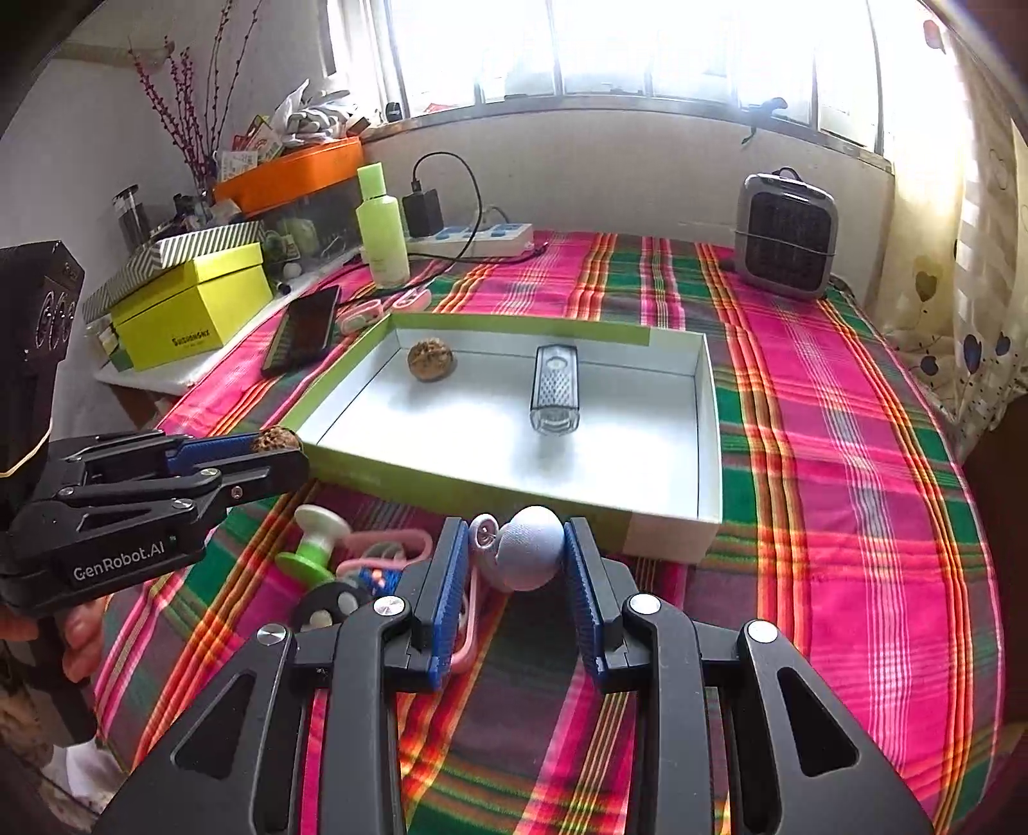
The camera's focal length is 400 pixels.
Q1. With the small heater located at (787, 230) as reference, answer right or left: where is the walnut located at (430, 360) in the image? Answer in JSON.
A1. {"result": "left"}

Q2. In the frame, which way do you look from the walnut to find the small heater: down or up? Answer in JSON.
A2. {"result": "up"}

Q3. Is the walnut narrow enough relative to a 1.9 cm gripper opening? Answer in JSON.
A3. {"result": false}

